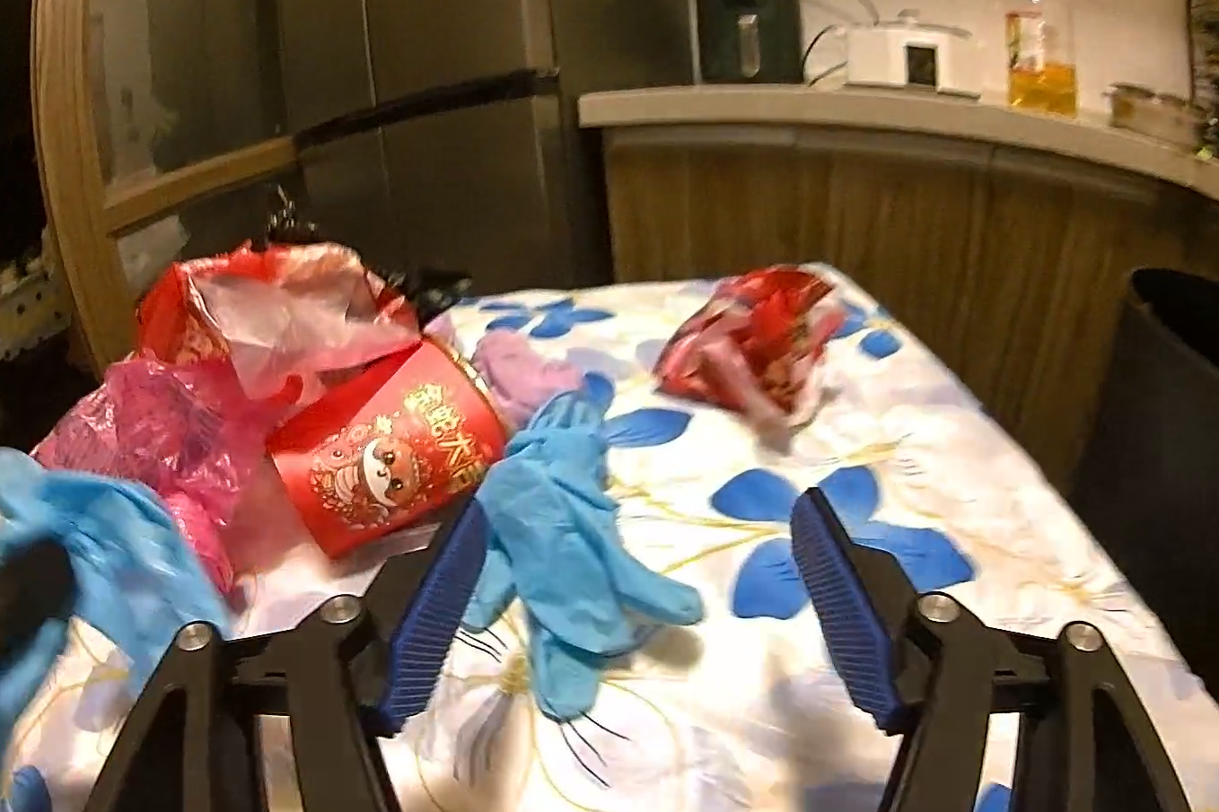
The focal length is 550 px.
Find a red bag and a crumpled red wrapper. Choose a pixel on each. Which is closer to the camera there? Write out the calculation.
Red bag: pixel (242, 306), depth ≈ 15.1 cm
Crumpled red wrapper: pixel (754, 342), depth ≈ 24.3 cm
Depths: 15.1 < 24.3
Answer: red bag
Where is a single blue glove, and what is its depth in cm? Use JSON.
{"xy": [574, 539], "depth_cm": 14.9}
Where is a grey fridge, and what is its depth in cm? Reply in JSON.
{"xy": [467, 19], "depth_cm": 69.1}
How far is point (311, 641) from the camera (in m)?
0.063
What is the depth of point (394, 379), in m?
0.194
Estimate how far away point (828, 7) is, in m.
1.014
